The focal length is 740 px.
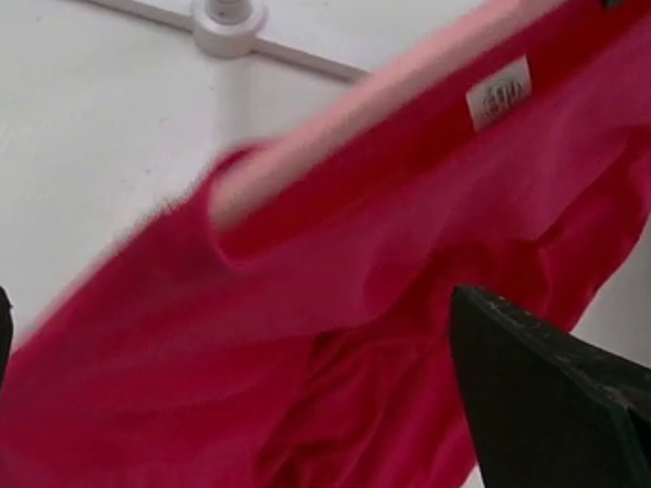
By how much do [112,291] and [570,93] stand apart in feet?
0.575

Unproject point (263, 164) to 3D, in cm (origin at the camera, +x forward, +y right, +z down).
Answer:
(19.7, -1.7, -2.1)

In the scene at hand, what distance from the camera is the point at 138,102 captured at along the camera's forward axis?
1.817 feet

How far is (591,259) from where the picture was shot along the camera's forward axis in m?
0.510

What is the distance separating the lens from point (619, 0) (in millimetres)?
236

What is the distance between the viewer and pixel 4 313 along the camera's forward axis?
0.141 metres

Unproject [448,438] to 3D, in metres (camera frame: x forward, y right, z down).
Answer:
(0.469, 0.075, 0.120)

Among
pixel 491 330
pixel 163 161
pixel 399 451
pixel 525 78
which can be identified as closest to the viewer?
pixel 491 330

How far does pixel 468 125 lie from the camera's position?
24.1 centimetres

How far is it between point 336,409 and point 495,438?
33.8 centimetres

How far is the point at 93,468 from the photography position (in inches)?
10.86

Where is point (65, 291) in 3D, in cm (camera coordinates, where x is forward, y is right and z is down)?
(49.2, -17.8, 3.2)

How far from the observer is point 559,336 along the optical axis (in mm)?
114

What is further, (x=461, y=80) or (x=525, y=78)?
(x=525, y=78)

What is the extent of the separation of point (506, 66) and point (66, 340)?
0.156 m

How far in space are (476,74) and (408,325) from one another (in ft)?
0.917

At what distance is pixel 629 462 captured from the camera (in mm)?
81

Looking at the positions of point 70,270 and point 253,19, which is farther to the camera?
point 253,19

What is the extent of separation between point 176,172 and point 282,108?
9.7cm

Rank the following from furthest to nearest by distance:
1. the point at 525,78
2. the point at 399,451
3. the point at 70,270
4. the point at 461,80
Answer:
the point at 70,270 → the point at 399,451 → the point at 525,78 → the point at 461,80

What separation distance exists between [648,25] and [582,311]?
11.40 inches

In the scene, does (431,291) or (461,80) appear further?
(431,291)

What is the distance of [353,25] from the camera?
604 millimetres
